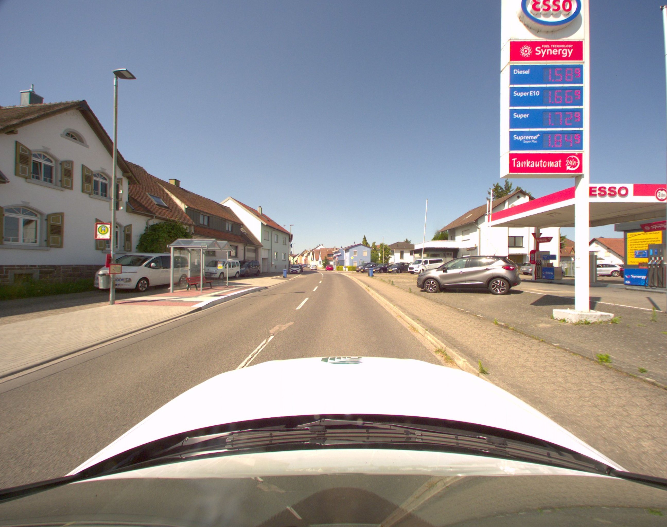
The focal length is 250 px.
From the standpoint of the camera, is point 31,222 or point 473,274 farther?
point 31,222

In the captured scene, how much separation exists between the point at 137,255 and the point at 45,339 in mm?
9773

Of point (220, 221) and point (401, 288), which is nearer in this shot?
point (401, 288)

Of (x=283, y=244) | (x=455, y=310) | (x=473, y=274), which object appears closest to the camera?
(x=455, y=310)

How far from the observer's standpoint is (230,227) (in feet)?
94.3

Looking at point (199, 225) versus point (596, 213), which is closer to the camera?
point (596, 213)

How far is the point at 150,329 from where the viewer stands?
623 centimetres

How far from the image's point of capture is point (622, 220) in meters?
16.3

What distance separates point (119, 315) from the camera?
24.5 feet

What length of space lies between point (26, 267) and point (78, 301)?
13.3ft

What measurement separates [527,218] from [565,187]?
5230 millimetres

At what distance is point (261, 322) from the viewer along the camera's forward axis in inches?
260

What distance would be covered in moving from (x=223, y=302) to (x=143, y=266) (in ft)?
18.2

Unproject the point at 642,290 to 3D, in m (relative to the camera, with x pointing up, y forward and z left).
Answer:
(-1.27, 11.35, -13.87)

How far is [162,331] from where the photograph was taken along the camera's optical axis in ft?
19.9

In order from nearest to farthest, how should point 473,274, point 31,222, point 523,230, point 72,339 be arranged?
point 72,339, point 473,274, point 31,222, point 523,230

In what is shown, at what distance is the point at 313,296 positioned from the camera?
1168cm

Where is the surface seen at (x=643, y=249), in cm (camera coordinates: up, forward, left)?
(60, 1196, -1463)

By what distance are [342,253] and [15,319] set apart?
66655 mm

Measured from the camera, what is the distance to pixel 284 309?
339 inches

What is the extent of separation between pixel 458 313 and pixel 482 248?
28145 millimetres

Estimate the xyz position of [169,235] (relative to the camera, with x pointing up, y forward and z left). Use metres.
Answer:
(1.95, 18.25, 12.30)

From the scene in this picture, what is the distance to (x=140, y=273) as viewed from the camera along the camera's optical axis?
12286mm
